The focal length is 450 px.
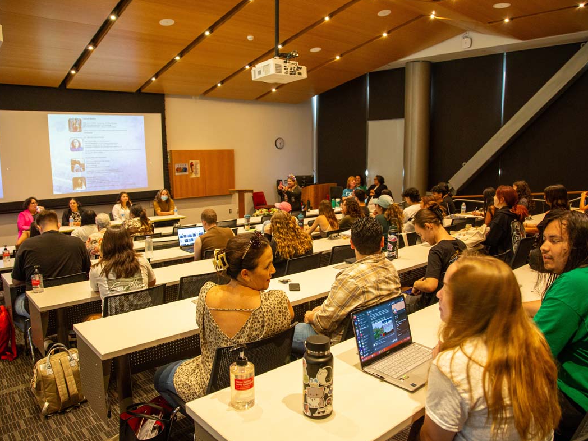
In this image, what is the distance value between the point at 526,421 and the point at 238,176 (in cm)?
1137

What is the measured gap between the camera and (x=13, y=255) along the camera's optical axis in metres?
5.77

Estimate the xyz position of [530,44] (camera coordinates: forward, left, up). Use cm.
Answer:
(933, -488, 364)

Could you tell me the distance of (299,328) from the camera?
2943 millimetres

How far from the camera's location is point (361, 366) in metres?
2.05

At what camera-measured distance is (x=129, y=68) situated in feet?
27.8

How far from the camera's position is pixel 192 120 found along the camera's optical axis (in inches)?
442

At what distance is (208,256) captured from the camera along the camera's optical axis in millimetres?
4890

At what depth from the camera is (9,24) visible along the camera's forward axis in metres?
6.02

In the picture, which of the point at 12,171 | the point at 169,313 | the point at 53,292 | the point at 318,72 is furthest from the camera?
the point at 318,72

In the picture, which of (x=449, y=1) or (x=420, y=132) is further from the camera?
(x=420, y=132)

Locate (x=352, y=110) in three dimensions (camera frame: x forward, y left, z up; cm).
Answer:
(1262, -164, 308)

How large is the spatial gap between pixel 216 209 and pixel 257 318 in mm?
10114

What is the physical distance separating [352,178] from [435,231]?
7120mm

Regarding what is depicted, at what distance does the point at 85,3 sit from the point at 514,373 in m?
6.29

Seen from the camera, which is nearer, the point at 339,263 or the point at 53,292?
the point at 53,292

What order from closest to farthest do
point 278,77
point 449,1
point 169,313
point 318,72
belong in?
point 169,313 → point 278,77 → point 449,1 → point 318,72

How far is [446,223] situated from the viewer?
6.87 m

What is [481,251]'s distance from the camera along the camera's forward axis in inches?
181

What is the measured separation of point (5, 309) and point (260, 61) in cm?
667

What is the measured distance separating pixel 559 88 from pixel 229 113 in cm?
761

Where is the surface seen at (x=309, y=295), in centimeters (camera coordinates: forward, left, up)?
(322, -11, -53)

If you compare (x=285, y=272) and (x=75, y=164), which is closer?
(x=285, y=272)
